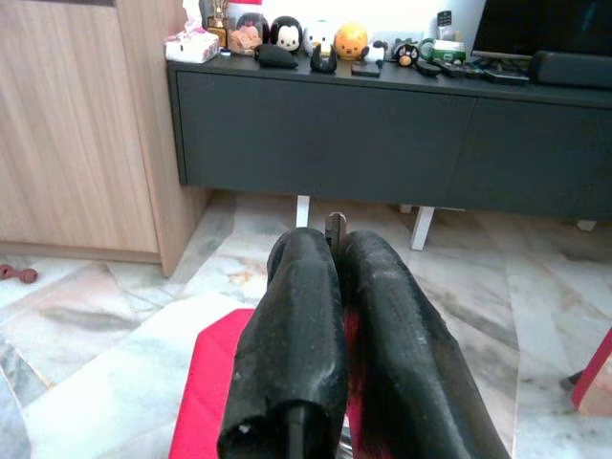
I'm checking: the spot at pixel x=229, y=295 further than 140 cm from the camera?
No
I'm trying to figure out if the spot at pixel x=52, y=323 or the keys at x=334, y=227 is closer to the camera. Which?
The keys at x=334, y=227
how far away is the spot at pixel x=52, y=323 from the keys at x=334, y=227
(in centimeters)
106 cm
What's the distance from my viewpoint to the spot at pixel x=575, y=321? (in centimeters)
105 cm
